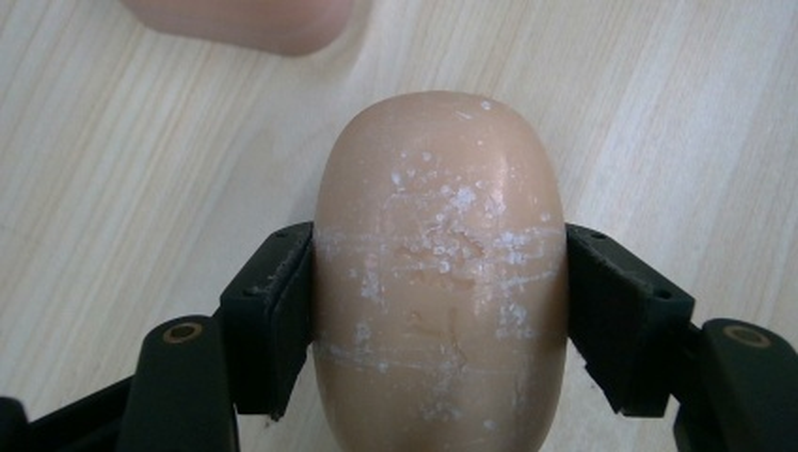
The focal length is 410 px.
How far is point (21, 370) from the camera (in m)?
0.143
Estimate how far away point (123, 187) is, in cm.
14.6
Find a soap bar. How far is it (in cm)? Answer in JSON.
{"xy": [441, 268], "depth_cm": 7.4}
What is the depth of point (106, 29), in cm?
15.2
